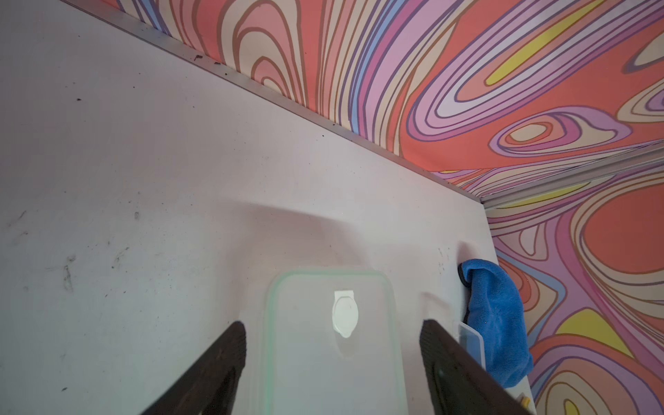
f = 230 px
What's the z-distance of the point at (110, 337) from the camera? No need to be exact. I'd estimate 159 millimeters.
I'm wondering how far the point at (564, 159) is from the point at (111, 288). No need to be exact. Roughly 825 millimeters in a straight line.
Say which is more distant from the camera: the point at (338, 41) or the point at (564, 159). Looks like the point at (564, 159).
